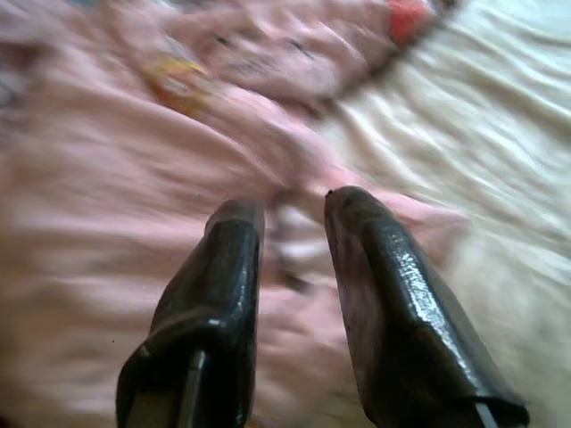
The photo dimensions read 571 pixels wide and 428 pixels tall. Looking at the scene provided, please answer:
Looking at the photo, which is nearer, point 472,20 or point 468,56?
point 468,56

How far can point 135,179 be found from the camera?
0.211 metres

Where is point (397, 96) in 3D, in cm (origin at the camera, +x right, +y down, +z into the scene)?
(11.9, -11.6, 35.9)

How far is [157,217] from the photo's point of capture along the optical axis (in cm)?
20.1

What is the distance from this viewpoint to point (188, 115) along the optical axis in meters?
0.235

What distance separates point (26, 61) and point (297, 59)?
0.803 feet

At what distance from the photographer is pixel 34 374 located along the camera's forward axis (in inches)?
7.27

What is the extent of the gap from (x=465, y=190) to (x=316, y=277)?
5.63 inches

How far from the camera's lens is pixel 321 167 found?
0.754ft

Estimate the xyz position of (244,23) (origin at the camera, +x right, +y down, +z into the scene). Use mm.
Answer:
(-30, -159, 301)

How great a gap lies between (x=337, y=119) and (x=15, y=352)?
0.293m

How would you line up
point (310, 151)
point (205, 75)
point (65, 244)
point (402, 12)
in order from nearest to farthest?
point (65, 244), point (310, 151), point (205, 75), point (402, 12)

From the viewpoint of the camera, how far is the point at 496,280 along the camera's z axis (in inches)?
8.48

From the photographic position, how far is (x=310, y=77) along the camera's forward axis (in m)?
0.287

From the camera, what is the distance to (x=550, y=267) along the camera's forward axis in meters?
0.220

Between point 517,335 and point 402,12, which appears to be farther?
point 402,12

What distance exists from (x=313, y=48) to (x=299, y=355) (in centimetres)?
23.9

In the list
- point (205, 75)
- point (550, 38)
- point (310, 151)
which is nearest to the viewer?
point (310, 151)

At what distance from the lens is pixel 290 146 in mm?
224

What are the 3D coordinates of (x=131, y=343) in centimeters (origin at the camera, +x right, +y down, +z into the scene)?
(-7.3, 6.5, 17.6)

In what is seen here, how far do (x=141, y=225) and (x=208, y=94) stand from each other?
103mm

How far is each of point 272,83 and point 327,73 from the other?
0.195 feet

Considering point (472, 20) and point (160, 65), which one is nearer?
point (160, 65)
